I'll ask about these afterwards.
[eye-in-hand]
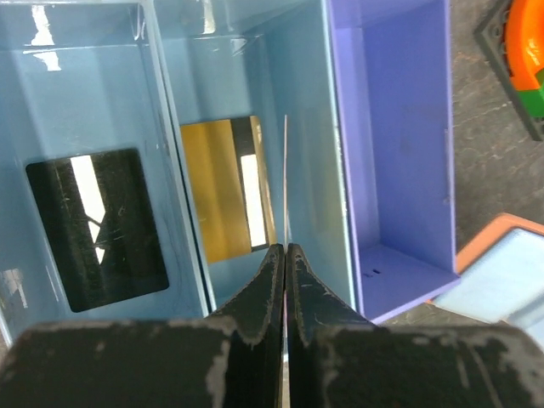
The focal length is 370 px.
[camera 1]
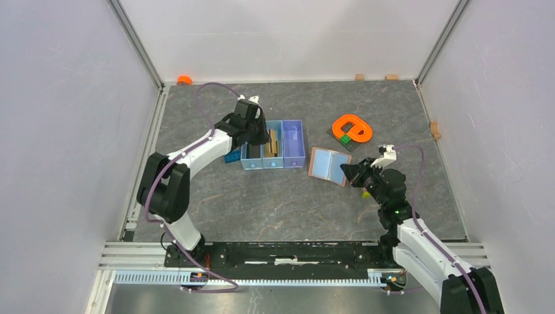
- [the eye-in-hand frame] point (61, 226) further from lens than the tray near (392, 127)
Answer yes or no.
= no
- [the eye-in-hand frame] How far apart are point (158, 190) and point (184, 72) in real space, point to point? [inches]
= 2.6
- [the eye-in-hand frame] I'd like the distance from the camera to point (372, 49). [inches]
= 9.3
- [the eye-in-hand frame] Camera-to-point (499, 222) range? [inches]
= 8.9
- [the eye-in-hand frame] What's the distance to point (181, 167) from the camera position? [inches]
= 5.8
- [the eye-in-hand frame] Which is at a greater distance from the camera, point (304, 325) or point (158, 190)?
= point (158, 190)
